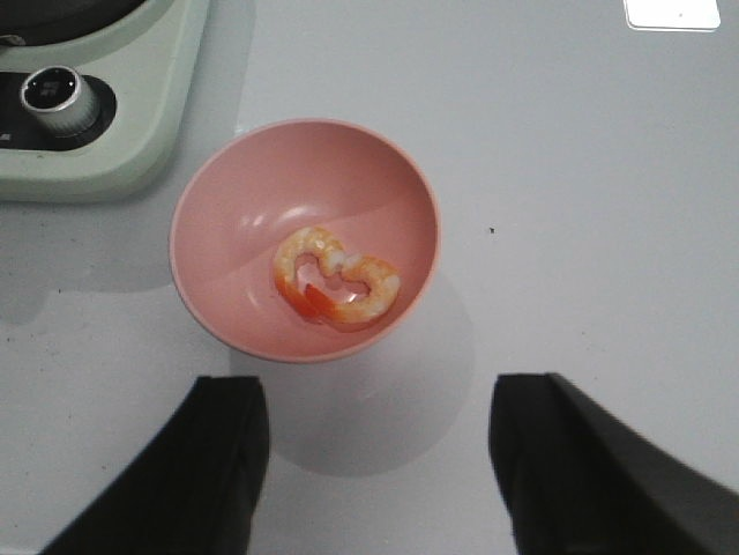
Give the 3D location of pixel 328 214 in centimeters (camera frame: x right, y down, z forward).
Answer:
(-2.2, -2.9, 33.7)

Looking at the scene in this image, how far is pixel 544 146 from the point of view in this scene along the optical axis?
1.209ft

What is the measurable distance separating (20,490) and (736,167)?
0.449m

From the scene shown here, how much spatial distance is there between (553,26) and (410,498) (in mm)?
332

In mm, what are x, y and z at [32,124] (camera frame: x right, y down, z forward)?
(-179, -75, 309)

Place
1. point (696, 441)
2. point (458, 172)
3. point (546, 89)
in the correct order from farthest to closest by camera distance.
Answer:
point (546, 89) > point (458, 172) > point (696, 441)

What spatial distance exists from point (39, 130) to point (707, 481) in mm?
334

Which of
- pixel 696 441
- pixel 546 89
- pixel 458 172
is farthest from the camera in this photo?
pixel 546 89

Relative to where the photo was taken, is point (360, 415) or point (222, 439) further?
point (360, 415)

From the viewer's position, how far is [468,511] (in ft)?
0.928

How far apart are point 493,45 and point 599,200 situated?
13.7cm

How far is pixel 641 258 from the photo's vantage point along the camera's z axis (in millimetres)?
336

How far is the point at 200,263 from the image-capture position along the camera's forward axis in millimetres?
296

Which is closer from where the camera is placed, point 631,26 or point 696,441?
point 696,441

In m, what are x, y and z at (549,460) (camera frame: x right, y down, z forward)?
(0.028, 0.030, 0.087)

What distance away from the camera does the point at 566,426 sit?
0.094 metres

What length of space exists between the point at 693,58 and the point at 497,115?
146 mm

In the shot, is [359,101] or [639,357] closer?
[639,357]

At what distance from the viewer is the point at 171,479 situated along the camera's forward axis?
82 millimetres

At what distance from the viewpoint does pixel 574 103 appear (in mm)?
382

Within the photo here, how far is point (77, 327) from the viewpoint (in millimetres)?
327

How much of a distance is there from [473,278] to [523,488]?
245 millimetres

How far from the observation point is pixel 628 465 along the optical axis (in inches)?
3.08
